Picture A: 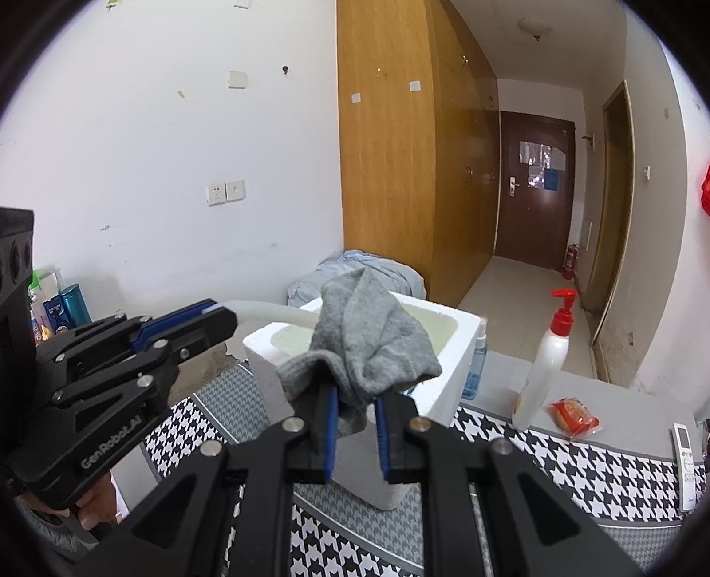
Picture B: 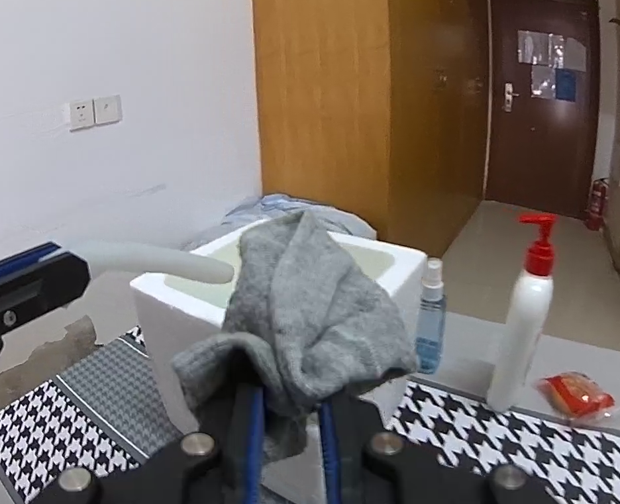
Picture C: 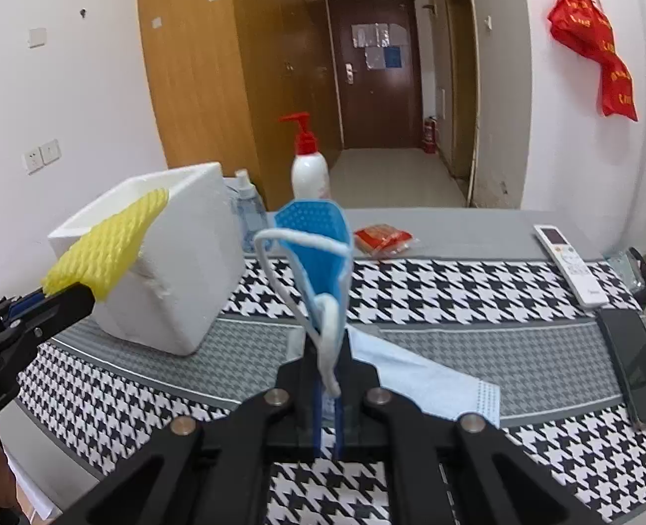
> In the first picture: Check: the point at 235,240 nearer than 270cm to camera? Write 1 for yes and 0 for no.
1
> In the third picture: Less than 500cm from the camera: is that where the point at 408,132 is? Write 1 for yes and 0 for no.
1
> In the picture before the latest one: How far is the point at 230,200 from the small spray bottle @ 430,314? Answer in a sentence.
The vector from the point at 230,200 to the small spray bottle @ 430,314 has a length of 132.6cm.
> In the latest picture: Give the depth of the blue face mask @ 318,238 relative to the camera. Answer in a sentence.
The blue face mask @ 318,238 lies at roughly 7.9cm from the camera.
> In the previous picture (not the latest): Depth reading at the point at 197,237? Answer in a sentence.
The depth of the point at 197,237 is 148.2cm.
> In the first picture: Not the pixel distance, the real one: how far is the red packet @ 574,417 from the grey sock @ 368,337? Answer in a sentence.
The vector from the red packet @ 574,417 to the grey sock @ 368,337 has a length of 37.7cm.
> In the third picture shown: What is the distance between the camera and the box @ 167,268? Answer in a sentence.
From the lens, the box @ 167,268 is about 26.5cm away.
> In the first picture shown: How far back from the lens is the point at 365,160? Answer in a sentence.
The camera is separated from the point at 365,160 by 137.8cm.
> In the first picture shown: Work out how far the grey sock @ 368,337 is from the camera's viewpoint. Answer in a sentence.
From the lens, the grey sock @ 368,337 is about 11.4cm away.
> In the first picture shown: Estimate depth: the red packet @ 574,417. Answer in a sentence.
In camera coordinates, the red packet @ 574,417 has a depth of 26.8cm.
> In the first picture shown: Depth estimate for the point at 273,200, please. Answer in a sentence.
Seen from the camera, the point at 273,200 lies at a depth of 118.9cm.
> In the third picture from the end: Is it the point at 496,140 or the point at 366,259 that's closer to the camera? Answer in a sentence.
Comparing how far the point at 496,140 and the point at 366,259 are from the camera, the nearer is the point at 366,259.
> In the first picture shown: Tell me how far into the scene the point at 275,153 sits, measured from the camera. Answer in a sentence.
The camera is separated from the point at 275,153 by 110.8cm.
